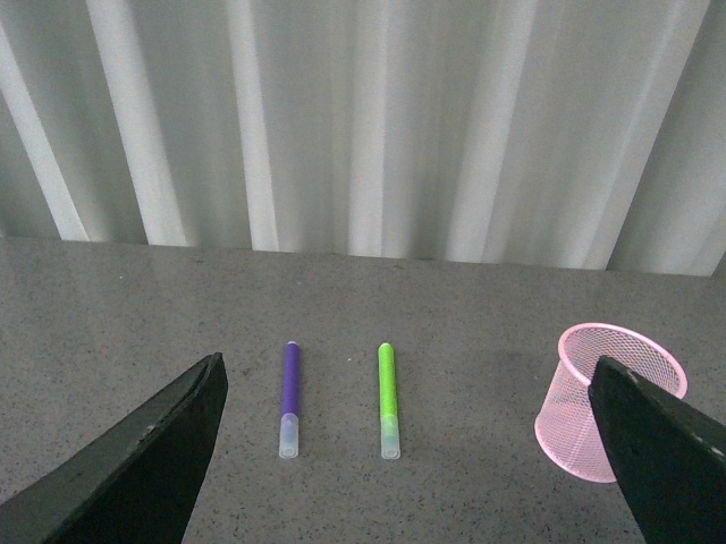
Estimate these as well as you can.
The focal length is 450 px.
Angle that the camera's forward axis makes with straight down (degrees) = 59
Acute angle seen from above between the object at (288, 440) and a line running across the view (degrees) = 83
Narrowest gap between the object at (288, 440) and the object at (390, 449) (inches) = 2.7
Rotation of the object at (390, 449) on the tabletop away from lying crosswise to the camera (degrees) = 90
